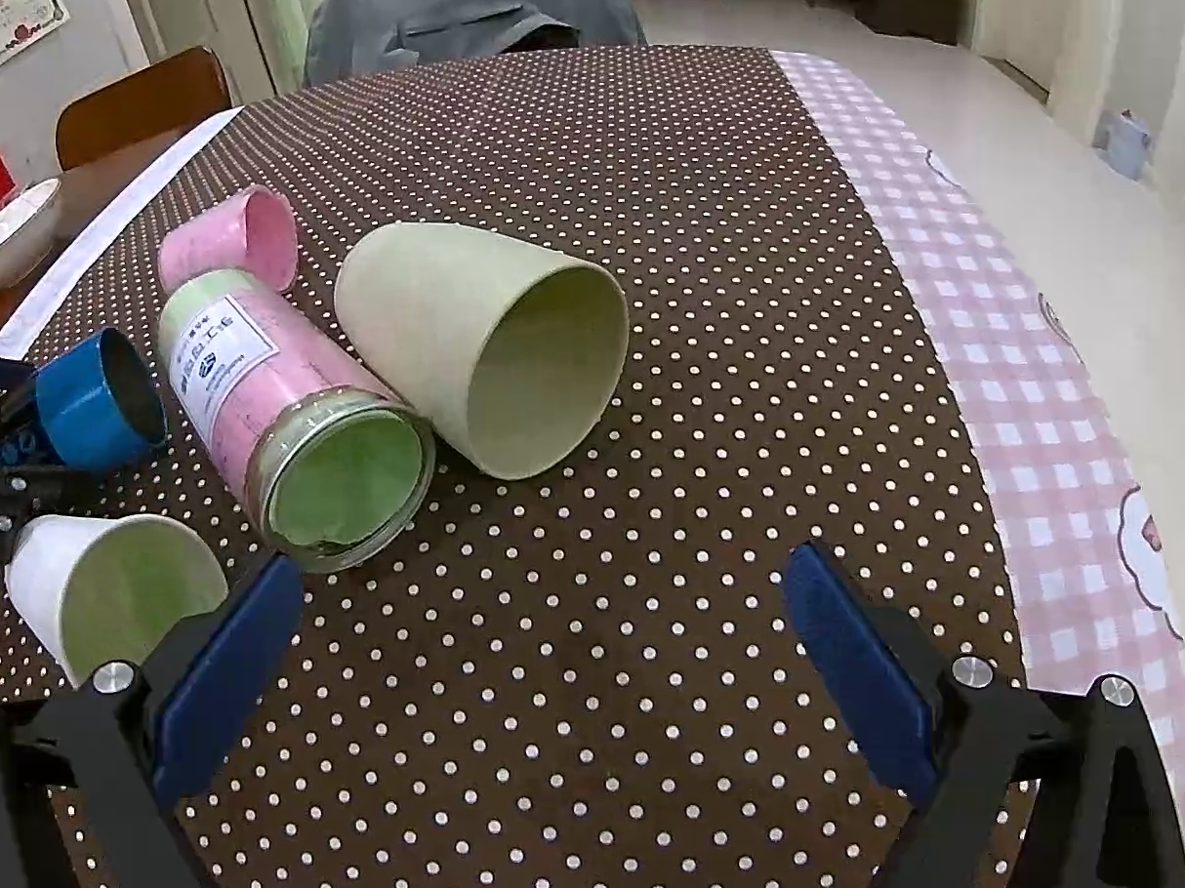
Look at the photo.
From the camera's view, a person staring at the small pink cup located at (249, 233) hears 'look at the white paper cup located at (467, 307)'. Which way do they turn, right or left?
right
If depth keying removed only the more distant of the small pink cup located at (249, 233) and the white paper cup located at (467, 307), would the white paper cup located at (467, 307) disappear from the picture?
no
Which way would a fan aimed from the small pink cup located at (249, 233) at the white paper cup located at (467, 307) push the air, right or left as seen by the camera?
right
